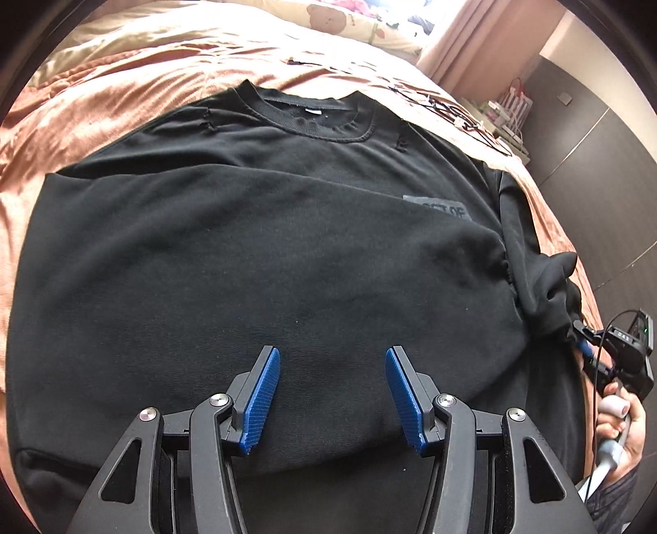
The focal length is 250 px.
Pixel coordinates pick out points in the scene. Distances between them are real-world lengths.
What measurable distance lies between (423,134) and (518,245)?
194 millimetres

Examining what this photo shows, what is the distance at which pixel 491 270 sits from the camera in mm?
208

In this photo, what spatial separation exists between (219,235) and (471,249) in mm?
211

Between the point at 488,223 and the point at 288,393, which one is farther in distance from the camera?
the point at 488,223

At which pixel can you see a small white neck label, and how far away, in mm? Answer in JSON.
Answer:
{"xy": [310, 110], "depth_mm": 240}

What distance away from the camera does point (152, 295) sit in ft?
0.374

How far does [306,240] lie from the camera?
162mm

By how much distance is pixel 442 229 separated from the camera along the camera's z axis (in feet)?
0.700

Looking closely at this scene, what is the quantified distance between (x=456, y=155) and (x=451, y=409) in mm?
349

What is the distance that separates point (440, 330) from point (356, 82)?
42.9 cm

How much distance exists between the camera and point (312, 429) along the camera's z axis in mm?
109

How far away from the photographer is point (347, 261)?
0.539 ft

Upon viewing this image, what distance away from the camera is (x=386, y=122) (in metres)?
0.269

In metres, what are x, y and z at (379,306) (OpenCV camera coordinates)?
(0.031, 0.013, 0.156)

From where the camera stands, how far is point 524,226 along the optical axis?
0.899ft

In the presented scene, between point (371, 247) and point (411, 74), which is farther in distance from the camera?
point (411, 74)

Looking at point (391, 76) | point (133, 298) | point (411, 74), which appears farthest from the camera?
point (411, 74)

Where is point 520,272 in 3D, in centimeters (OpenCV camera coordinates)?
(20.8, -1.3, 22.0)
